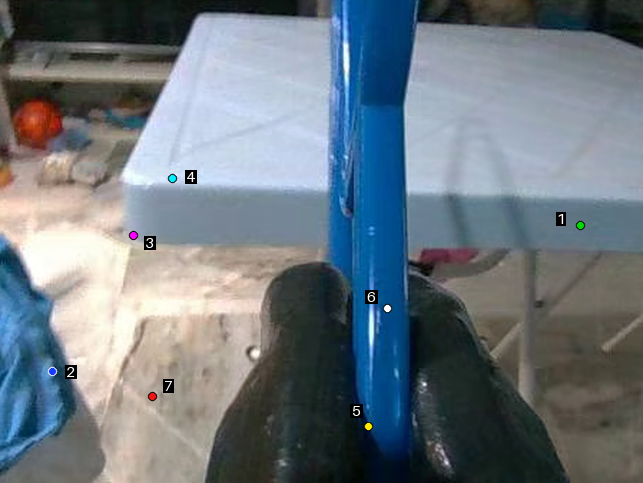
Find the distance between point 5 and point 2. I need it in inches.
16.0 in.
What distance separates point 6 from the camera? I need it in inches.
2.6 in.
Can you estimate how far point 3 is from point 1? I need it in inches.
12.2 in.
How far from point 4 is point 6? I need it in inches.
13.0 in.
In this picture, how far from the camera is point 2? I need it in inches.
16.1 in.
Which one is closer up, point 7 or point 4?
Point 4.
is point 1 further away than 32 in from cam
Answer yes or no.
No.
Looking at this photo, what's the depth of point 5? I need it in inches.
2.5 in.
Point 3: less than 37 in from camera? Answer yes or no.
Yes.
